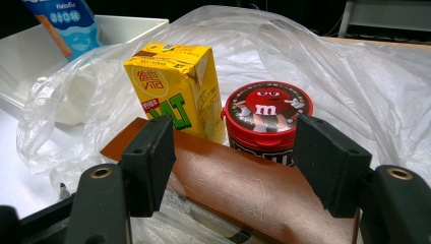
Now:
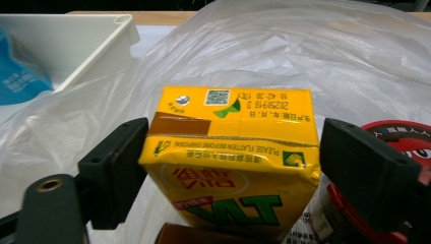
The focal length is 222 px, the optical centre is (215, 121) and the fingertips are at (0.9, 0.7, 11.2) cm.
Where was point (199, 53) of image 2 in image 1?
[191, 41]
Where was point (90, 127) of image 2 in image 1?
[119, 69]
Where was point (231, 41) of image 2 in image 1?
[212, 37]
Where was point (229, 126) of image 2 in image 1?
[163, 54]
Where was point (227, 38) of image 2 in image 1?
[209, 34]
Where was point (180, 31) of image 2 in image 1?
[176, 23]
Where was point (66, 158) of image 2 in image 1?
[103, 81]
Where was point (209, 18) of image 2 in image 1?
[196, 19]
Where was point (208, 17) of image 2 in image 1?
[195, 18]
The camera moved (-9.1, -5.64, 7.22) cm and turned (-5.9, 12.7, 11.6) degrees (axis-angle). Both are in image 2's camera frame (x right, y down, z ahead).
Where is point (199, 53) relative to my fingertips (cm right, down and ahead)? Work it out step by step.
Same point in image 1: (191, 41)
Lens distortion: small
With the camera's turn undone = (191, 41) rotated by (5.9, -12.7, -11.6) degrees = (117, 21)
Disparity in x = 117 - 199 = -82 px
Pixels from centre = 117 - 215 = -98 px
Depth = (focal length × move right - pixels from centre × move ahead) / disparity = (222 × (-9.1) - (-98) × 7.22) / (-82) = (-2020.2 - (-707.56)) / (-82) = -1312.64 / (-82) = 16.0 cm
Right of the camera = (x - centre x) × depth / focal length = (199 - 215) × 16.0 / 222 = -1.2 cm
Down from the camera = (y - centre y) × depth / focal length = (53 - 121) × 16.0 / 222 = -4.9 cm
Offset = (right, down, depth) - fingertips = (-1.2, -4.9, 16.0) - (0.9, 0.7, 11.2) = (-2.1, -5.6, 4.8) cm
Would the fingertips close on that exact spot? no
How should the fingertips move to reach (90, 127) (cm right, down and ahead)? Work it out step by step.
Same point in image 1: (119, 69)
Lens distortion: small
With the camera's turn undone = (119, 69) rotated by (5.9, -12.7, -11.6) degrees = (36, 65)
Disparity in y = 65 - 127 = -62 px
Pixels from centre = 65 - 121 = -56 px
Depth = (focal length × move down - pixels from centre × move ahead) / disparity = (222 × (-5.64) - (-56) × 7.22) / (-62) = (-1252.08 - (-404.32)) / (-62) = -847.76 / (-62) = 13.7 cm
Right of the camera = (x - centre x) × depth / focal length = (90 - 215) × 13.7 / 222 = -7.7 cm
Down from the camera = (y - centre y) × depth / focal length = (127 - 121) × 13.7 / 222 = 0.4 cm
Offset = (right, down, depth) - fingertips = (-7.7, 0.4, 13.7) - (0.9, 0.7, 11.2) = (-8.6, -0.3, 2.5) cm
Would the fingertips close on that exact spot? no
